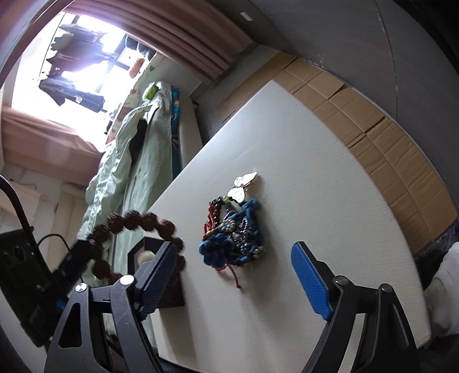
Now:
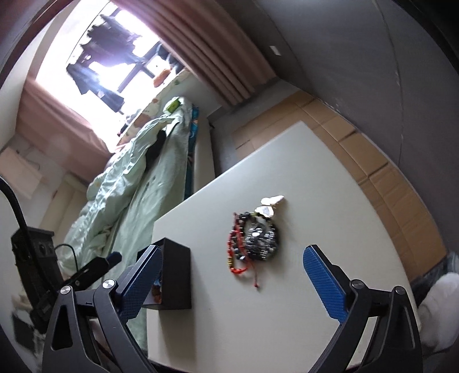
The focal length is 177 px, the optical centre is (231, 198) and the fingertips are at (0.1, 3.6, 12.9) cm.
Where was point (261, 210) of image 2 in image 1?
[233, 193]
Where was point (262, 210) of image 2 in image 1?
[234, 193]
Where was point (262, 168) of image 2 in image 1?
[234, 142]
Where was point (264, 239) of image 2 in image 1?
[240, 230]
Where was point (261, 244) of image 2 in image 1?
[238, 237]
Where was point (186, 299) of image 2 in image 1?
[178, 297]
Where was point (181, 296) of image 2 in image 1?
[173, 295]
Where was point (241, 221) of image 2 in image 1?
[214, 209]
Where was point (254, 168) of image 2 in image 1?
[225, 144]
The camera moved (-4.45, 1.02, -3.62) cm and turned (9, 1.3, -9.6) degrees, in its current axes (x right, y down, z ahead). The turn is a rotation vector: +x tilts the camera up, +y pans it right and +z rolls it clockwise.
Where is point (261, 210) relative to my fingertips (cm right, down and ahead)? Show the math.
Same point in image 1: (233, 193)
Lens distortion: small
Without the rotation = (233, 193) rotated by (-9, -1.3, 9.6) degrees = (227, 221)
Parallax in x = 227 - 261 = -34 px
Pixels from centre = 227 - 231 = -4 px
Depth = (focal length · move right - pixels from centre · move ahead) / parallax = (177 · (-4.45) - (-4) · (-3.62)) / (-34) = (-787.65 - 14.48) / (-34) = -802.13 / (-34) = 23.6 cm
Right of the camera = (x - centre x) · depth / focal length = (261 - 231) · 23.6 / 177 = 4.0 cm
Down from the camera = (y - centre y) · depth / focal length = (210 - 198) · 23.6 / 177 = 1.6 cm
Offset = (right, down, depth) - fingertips = (4.0, 1.6, 23.6) - (0.1, 3.6, 12.9) = (3.9, -2.0, 10.7) cm
Between the fingers? no
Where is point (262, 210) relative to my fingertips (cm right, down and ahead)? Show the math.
Same point in image 1: (234, 193)
Lens distortion: small
Without the rotation = (234, 193) rotated by (-9, -1.3, 9.6) degrees = (228, 221)
Parallax in x = 228 - 262 = -34 px
Pixels from centre = 228 - 231 = -3 px
Depth = (focal length · move right - pixels from centre · move ahead) / parallax = (177 · (-4.45) - (-3) · (-3.62)) / (-34) = (-787.65 - 10.86) / (-34) = -798.51 / (-34) = 23.5 cm
Right of the camera ≈ 4.3 cm
Down from the camera ≈ 1.7 cm
Offset = (right, down, depth) - fingertips = (4.3, 1.7, 23.5) - (0.1, 3.6, 12.9) = (4.2, -1.9, 10.6) cm
Between the fingers? no
